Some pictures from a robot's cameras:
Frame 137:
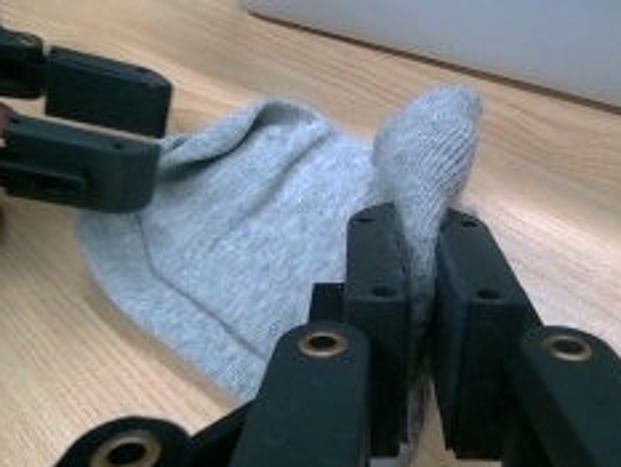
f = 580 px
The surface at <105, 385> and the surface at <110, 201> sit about 5 cm from each other.
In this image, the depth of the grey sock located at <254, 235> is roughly 18 cm.
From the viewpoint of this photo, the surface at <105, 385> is 17 cm away.
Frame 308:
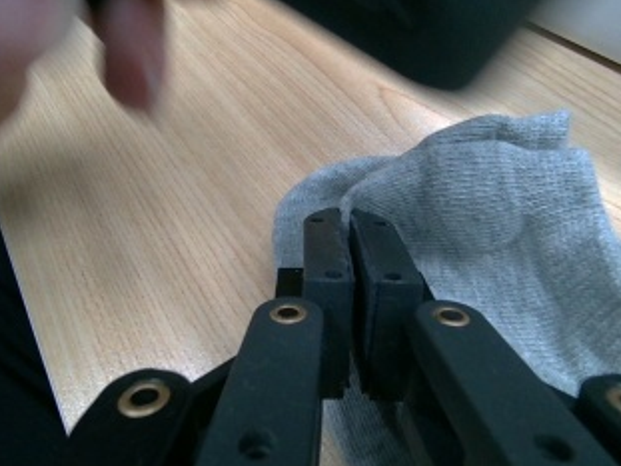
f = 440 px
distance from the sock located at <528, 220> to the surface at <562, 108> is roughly 8 cm
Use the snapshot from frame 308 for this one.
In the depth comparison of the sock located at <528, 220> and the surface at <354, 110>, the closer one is the sock located at <528, 220>.
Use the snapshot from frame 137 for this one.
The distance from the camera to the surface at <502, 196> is 17 cm.
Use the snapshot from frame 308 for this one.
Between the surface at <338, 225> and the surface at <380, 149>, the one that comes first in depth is the surface at <338, 225>.
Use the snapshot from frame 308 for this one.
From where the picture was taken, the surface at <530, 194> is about 9 cm away.
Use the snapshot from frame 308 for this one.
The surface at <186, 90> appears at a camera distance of 18 cm.
